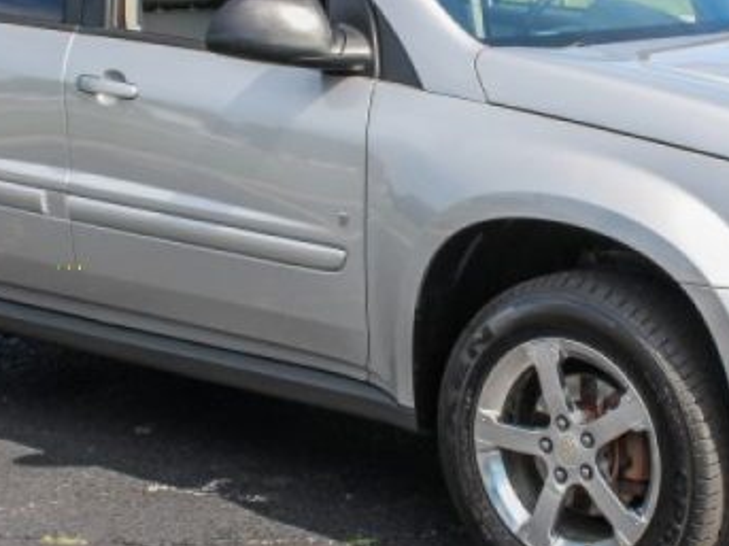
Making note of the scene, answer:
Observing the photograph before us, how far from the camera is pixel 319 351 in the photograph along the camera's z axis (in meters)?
4.69

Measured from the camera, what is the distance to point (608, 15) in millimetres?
4748

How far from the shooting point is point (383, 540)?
4718 mm

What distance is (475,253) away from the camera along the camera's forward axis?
4.43m

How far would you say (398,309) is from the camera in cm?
444

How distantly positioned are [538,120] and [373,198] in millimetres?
515

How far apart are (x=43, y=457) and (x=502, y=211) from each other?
205 centimetres

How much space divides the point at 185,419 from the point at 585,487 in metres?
2.10

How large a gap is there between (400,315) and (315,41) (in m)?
0.72

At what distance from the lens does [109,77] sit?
16.7ft

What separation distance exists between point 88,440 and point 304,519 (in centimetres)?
110

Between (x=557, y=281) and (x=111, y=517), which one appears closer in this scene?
(x=557, y=281)

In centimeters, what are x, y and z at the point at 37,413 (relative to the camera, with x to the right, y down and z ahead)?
(-110, 47, 608)

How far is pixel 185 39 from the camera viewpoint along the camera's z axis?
499 cm

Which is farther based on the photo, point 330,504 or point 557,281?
point 330,504

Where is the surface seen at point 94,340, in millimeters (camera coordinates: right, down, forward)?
(-790, 197, 5283)

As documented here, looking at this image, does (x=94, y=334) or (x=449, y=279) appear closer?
(x=449, y=279)

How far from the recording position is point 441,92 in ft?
14.3

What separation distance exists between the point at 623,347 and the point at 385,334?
0.77 m

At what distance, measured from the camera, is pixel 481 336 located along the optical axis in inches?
166

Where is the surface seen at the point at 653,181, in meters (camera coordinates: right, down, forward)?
(0.64, -0.20, 3.91)
